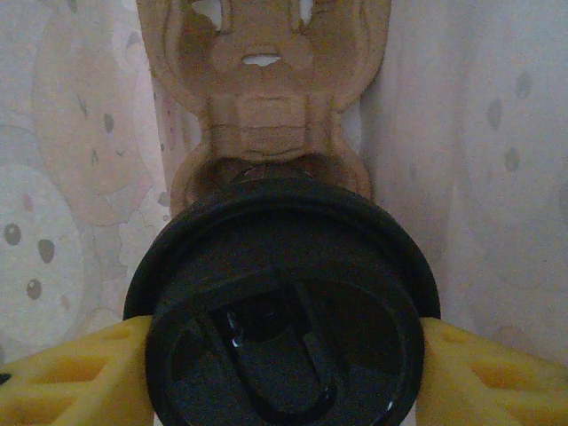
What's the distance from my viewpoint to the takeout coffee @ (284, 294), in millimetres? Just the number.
76
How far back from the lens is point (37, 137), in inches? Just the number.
3.8
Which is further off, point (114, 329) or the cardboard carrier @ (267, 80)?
cardboard carrier @ (267, 80)
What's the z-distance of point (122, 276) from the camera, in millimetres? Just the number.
137
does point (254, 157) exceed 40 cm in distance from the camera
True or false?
false
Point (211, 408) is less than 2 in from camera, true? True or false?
false
